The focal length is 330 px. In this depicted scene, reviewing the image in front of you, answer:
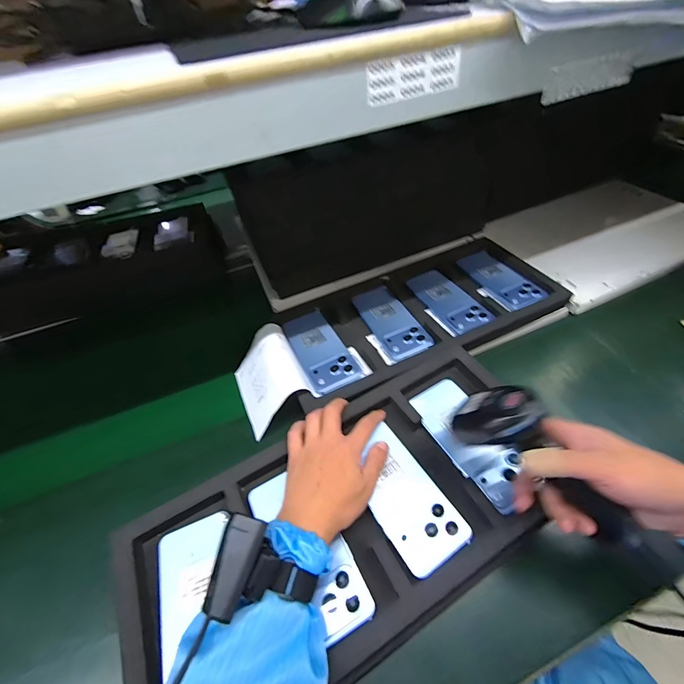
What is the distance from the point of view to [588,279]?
1.930ft

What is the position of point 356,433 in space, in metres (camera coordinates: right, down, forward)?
(0.017, 0.105, 0.385)

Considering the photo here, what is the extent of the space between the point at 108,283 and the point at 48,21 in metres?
0.414

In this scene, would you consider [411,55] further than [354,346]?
No

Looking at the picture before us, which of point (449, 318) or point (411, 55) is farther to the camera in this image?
point (449, 318)

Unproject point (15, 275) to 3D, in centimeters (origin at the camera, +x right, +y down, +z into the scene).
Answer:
(-65.9, -13.4, 67.2)

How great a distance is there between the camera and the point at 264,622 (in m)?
0.248

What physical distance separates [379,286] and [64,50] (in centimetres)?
50.6

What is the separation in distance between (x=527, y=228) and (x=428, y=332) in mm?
379

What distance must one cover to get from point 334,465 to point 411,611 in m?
0.140

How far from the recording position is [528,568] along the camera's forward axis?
38.3 centimetres

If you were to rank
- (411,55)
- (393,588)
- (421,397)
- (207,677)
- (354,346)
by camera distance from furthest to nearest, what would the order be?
(354,346) → (421,397) → (393,588) → (411,55) → (207,677)

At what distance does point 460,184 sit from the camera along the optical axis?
2.363 feet

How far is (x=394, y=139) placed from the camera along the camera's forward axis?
2.130 ft

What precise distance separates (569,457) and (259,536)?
25.9 cm

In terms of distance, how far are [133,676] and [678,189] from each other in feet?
4.310

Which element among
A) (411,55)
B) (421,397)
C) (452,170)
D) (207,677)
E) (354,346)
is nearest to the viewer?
(207,677)

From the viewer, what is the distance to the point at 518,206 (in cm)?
85.3

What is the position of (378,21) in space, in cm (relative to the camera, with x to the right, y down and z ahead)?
(3.4, -29.8, 31.0)

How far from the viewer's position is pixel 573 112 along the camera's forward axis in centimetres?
68.0

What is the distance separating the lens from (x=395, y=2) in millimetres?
290

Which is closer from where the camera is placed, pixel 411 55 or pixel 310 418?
pixel 411 55

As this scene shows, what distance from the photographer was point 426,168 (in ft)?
2.289
